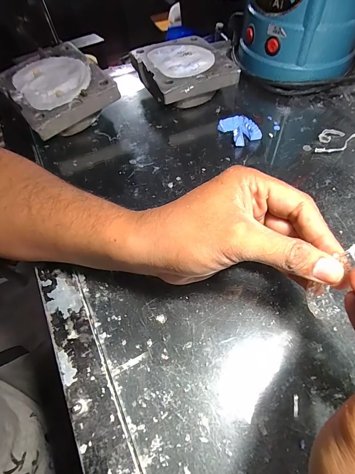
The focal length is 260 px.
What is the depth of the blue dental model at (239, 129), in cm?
34.0
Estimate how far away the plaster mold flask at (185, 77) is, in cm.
38.2
